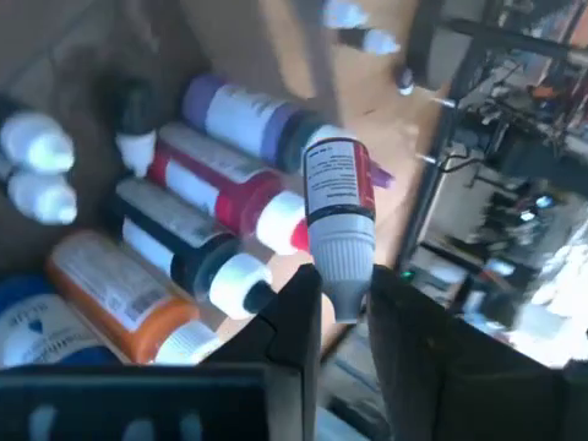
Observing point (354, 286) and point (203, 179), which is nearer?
point (354, 286)

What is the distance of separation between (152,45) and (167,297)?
12.1cm

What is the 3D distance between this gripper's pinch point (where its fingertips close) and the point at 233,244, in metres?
0.082

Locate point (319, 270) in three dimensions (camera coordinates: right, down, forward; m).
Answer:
(0.006, 0.012, 0.096)

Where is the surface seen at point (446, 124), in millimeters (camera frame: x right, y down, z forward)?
(268, -169, 696)

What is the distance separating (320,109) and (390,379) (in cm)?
29.8

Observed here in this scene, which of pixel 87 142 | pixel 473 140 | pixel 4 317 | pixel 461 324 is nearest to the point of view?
pixel 461 324

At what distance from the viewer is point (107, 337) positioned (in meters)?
0.174

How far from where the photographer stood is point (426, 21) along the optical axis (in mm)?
414

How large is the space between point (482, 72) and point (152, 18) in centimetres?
61.8

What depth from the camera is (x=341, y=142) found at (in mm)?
107

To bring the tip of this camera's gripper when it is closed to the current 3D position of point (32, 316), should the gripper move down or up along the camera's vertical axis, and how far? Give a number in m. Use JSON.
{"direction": "down", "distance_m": 0.022}

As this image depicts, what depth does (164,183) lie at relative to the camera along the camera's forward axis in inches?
8.05

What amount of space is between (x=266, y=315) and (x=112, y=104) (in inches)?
6.25

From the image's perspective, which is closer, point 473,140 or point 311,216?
point 311,216

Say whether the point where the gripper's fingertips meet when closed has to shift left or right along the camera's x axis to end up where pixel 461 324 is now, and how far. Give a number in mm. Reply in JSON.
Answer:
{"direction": "right", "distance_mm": 19}

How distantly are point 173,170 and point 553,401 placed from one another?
190 mm

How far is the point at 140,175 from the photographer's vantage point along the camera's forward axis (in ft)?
0.691

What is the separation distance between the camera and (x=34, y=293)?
177 millimetres

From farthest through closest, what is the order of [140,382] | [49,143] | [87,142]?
[87,142] > [49,143] > [140,382]

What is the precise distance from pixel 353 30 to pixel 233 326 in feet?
0.964

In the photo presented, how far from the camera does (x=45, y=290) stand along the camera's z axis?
0.182 meters

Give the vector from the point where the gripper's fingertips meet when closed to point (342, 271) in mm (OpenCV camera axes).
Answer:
(0, -6, -16)

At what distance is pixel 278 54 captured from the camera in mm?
274

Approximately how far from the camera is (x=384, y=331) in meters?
0.083

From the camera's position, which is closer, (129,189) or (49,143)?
(49,143)

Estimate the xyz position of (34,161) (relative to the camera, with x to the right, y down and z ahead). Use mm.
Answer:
(-91, -21, 139)
